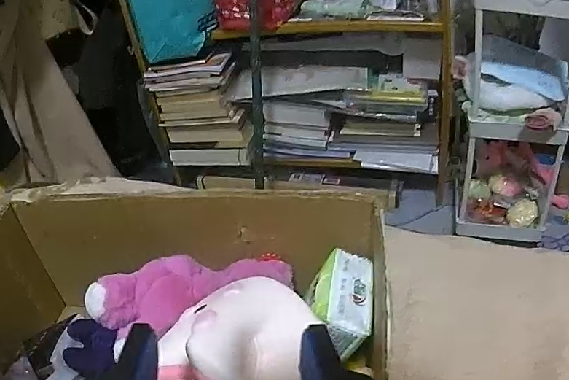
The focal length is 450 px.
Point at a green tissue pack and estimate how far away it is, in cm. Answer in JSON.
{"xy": [344, 296], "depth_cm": 21.8}
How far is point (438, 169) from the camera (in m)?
0.913
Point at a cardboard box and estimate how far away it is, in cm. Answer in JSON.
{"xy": [56, 249], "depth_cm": 30.6}
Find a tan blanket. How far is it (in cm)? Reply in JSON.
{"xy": [559, 358], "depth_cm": 22.8}
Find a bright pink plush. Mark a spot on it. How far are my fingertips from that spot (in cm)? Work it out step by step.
Where the fingertips would meet: at (231, 345), depth ~ 12.9 cm
Bright pink plush: at (180, 285), depth ~ 21.8 cm
Ahead = object depth - fingertip depth = 21.8 - 12.9 = 8.9 cm
Right of the fingertips ~ -2.4 cm
Down from the fingertips ~ -0.5 cm
Total distance = sqrt(ahead**2 + right**2 + down**2) = sqrt(8.9**2 + (-2.4)**2 + (-0.5)**2) = 9.2 cm
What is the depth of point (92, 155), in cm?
109.4
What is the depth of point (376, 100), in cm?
89.1
